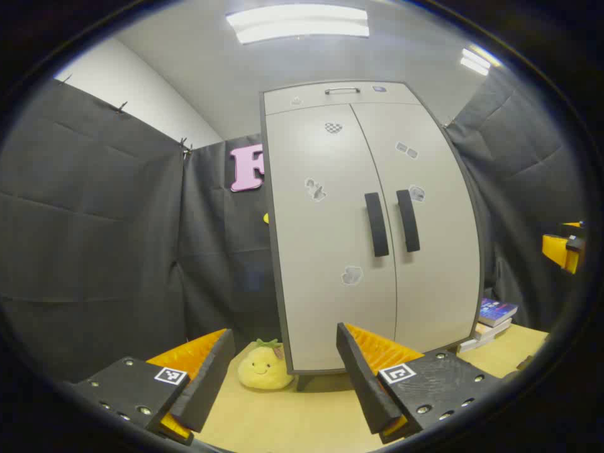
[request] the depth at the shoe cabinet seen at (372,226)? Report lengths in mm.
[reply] 394
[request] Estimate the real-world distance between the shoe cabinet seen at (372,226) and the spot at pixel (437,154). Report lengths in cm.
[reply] 31.3
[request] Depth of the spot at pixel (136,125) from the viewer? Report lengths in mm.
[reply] 692
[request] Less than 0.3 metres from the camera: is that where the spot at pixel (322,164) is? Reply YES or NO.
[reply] NO
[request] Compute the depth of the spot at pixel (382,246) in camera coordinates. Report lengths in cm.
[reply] 38.6
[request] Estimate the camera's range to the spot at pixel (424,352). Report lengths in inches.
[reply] 13.6
